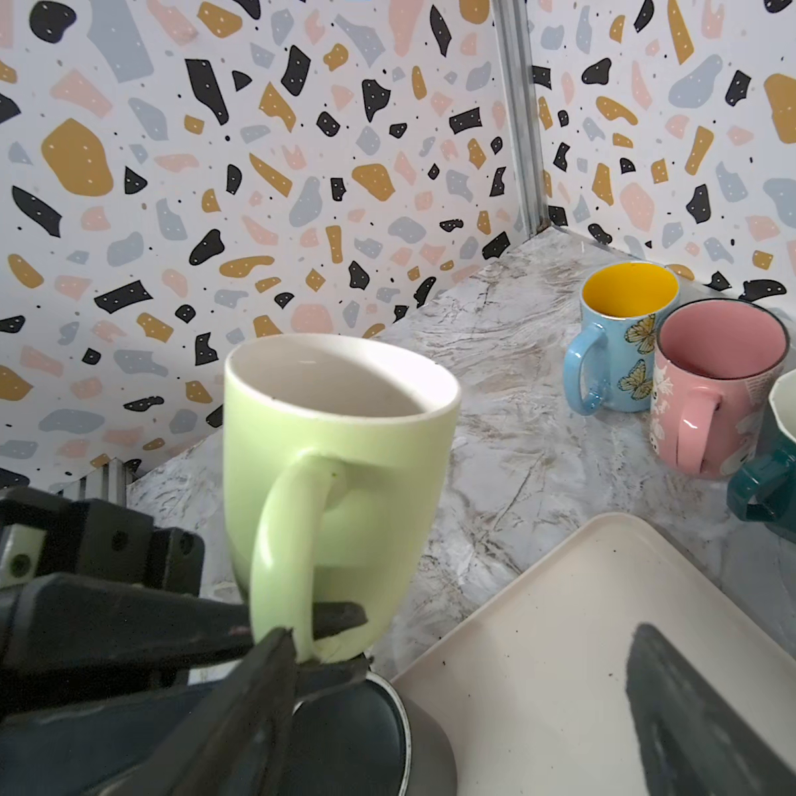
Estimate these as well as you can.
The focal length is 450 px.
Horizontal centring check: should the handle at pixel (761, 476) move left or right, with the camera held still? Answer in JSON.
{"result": "left"}

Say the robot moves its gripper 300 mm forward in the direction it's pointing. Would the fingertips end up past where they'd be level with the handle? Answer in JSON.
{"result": true}

